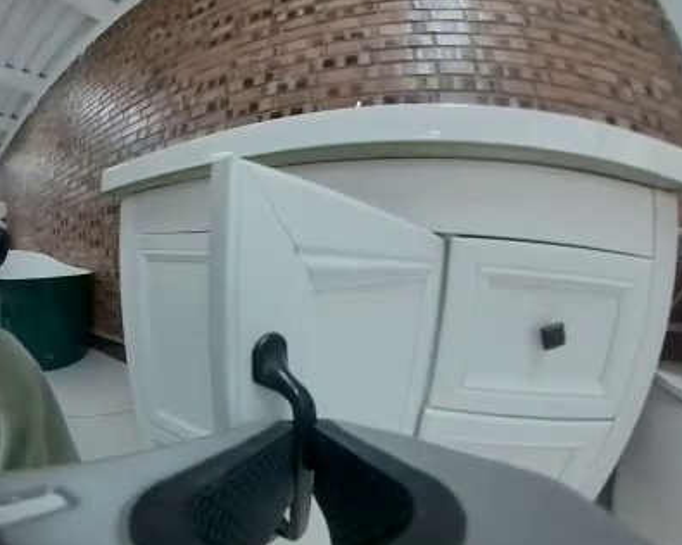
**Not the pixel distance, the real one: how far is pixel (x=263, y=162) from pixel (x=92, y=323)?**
approximately 1.723m

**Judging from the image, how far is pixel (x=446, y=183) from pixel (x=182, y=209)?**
approximately 0.412m

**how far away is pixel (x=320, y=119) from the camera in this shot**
approximately 0.294m

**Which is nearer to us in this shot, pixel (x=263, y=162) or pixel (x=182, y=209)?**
pixel (x=263, y=162)

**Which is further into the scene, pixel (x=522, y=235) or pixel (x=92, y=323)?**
pixel (x=92, y=323)

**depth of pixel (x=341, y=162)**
approximately 0.328m

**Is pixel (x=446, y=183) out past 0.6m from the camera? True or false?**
false

